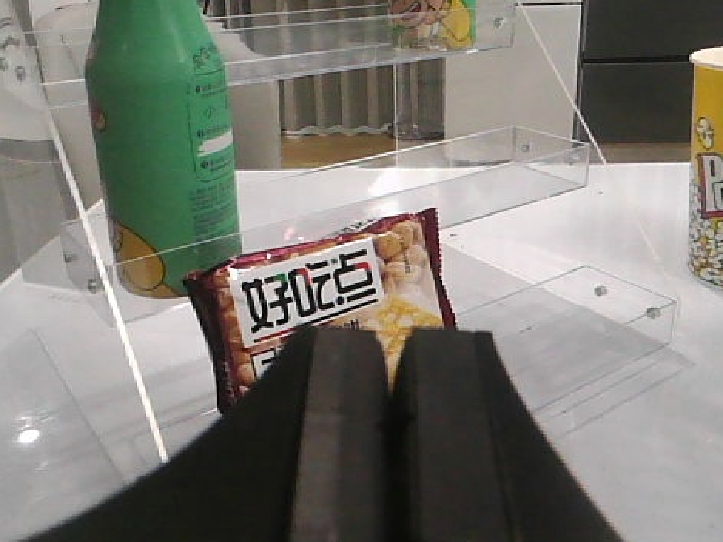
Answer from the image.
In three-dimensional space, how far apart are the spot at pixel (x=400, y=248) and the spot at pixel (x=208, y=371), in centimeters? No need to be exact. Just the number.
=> 19
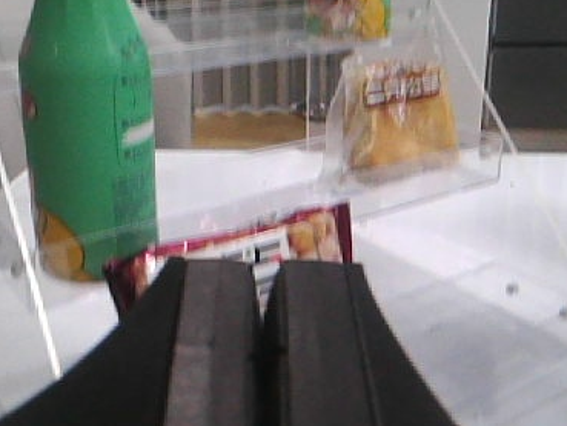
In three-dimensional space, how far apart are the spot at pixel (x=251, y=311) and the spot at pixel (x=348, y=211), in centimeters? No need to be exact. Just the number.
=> 33
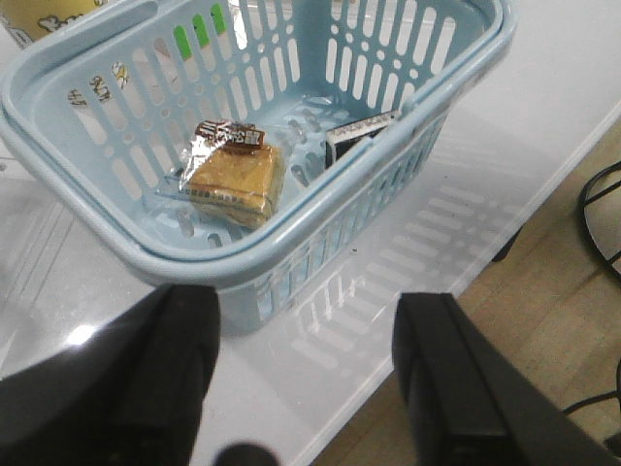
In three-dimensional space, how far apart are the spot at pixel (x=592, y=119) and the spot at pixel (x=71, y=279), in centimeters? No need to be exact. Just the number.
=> 55
